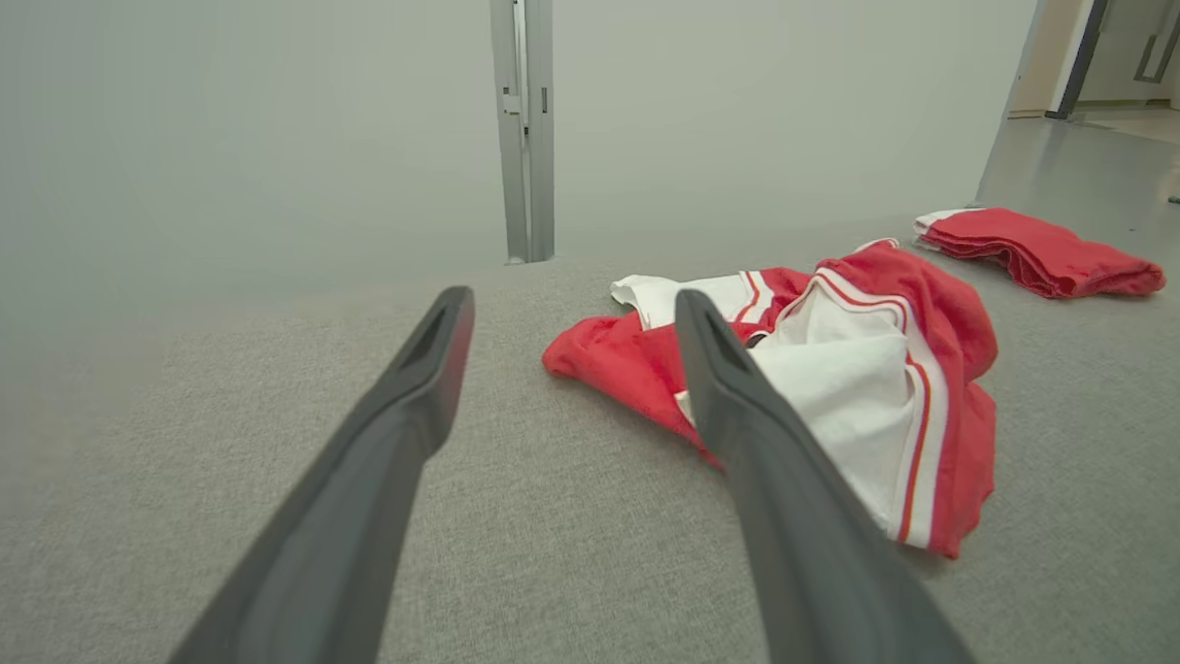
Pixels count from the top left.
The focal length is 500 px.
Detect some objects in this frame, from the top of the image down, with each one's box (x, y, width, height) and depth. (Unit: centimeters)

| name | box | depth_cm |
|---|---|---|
| folded red cloth | [915, 208, 251, 90] | 42.8 |
| red and white cloth | [543, 240, 455, 318] | 22.8 |

